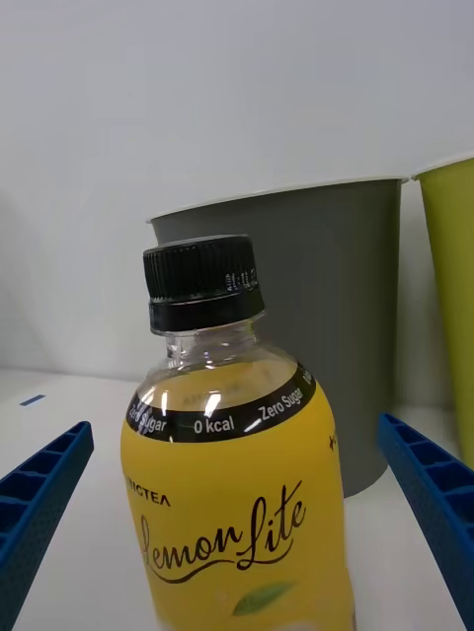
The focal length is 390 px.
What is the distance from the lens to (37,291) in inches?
26.90

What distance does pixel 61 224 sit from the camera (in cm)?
59.8

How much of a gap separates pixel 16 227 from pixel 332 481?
70.8cm

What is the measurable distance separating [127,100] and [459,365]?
0.46 metres

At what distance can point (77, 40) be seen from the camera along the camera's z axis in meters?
0.48

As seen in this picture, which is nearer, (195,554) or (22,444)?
(195,554)

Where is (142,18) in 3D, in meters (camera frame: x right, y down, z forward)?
(-0.104, -0.333, 0.427)

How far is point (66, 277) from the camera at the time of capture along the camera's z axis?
2.076 ft

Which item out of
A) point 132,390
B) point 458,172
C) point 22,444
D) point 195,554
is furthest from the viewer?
point 132,390

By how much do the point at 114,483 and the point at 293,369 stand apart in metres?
0.32

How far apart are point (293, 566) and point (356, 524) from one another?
20.6 cm

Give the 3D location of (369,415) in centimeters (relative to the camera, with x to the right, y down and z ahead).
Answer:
(10.0, 7.4, 28.7)

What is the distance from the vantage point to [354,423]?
280mm

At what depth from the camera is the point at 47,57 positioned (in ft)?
1.66

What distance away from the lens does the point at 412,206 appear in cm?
35.9

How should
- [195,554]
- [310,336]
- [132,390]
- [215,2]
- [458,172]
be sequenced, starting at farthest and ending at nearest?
[132,390]
[215,2]
[310,336]
[458,172]
[195,554]

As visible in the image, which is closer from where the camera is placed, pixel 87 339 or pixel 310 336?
pixel 310 336

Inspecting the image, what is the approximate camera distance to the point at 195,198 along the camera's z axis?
468mm

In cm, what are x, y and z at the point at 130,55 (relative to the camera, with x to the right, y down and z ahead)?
(-12.2, -30.5, 44.8)

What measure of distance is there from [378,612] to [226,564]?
173 mm

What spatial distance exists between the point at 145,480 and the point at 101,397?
522 mm

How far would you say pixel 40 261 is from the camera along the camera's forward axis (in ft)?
2.14

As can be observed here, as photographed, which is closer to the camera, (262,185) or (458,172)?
(458,172)
